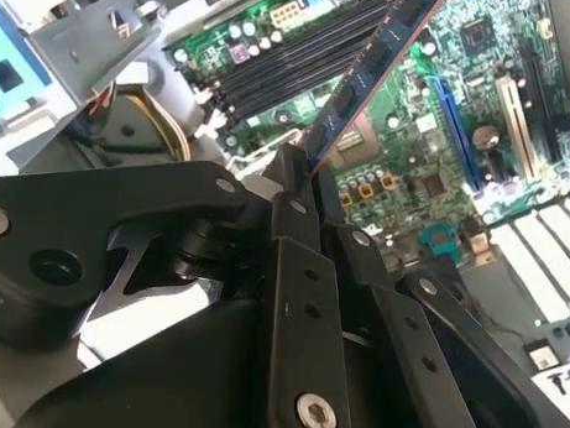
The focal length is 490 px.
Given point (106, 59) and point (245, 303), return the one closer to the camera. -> point (245, 303)
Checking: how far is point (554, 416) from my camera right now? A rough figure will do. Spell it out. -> nine centimetres
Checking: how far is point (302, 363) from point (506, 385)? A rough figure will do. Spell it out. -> five centimetres
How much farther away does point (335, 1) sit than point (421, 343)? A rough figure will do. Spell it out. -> twenty-three centimetres
